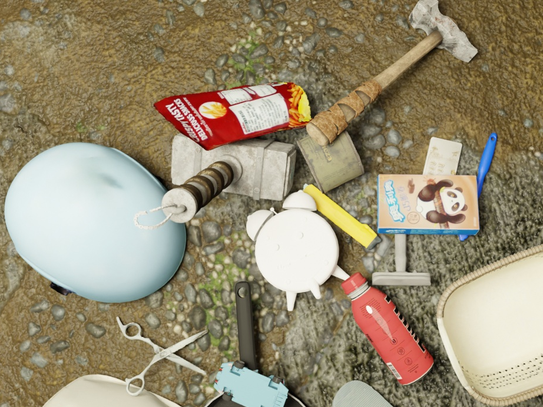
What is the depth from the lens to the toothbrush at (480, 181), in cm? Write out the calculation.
Edge pixels: (494, 132), (463, 240)
True size across the line of sight ≈ 17.9 cm
Size in pixels = √((494 − 463)² + (240 − 132)²) = 112 px
Focal length ≈ 540 px
Depth = focal length × true size ÷ size in pixels = 540 × 17.9 ÷ 112 = 86.3 cm
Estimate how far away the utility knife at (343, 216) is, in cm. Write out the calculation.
Edge pixels: (303, 187), (376, 244)
True size across the line of sight ≈ 14.7 cm
Size in pixels = √((376 − 303)² + (244 − 187)²) = 93 px
Depth = focal length × true size ÷ size in pixels = 540 × 14.7 ÷ 93 = 85.4 cm
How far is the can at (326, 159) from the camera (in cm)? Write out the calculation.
Edge pixels: (308, 135), (332, 189)
True size across the line of sight ≈ 9.0 cm
Size in pixels = √((332 − 308)² + (189 − 135)²) = 59 px
Depth = focal length × true size ÷ size in pixels = 540 × 9.0 ÷ 59 = 82.4 cm
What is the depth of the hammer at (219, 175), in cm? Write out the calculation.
Edge pixels: (133, 216), (292, 183)
True size across the line of sight ≈ 21.4 cm
Size in pixels = √((292 − 133)² + (216 − 183)²) = 162 px
Depth = focal length × true size ÷ size in pixels = 540 × 21.4 ÷ 162 = 71.3 cm
